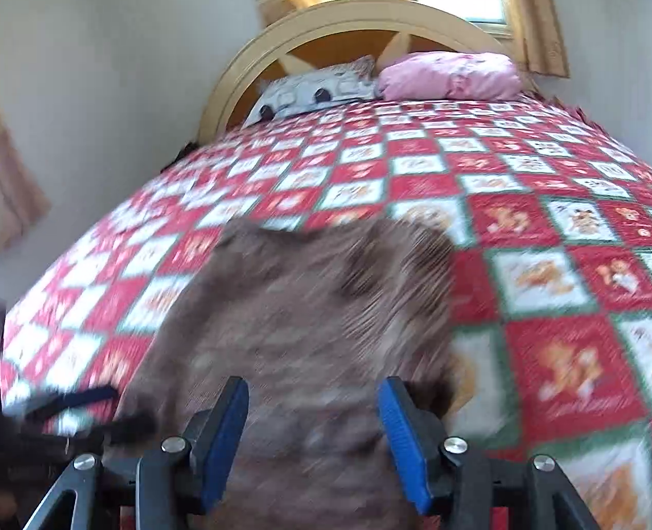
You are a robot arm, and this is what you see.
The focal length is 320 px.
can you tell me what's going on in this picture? two grippers with blue pads are at a bed with a red and white checkered cover, where a rumpled brown cloth lies near the front edge and two pillows sit by the headboard.
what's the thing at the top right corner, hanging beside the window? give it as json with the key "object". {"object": "curtain"}
So how far away from us is the spot at pixel 365,84 in this picture? ~118.4 cm
I'd like the distance from the camera to the spot at pixel 149,55. ~147.2 cm
The spot at pixel 545,210 is how far from the camera? ~29.6 cm
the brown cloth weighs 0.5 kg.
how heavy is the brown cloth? the brown cloth weighs 0.5 kg.
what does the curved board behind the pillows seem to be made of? probably wood
How far is the spot at pixel 308,307 from me, looking through this camera? ~21.7 cm
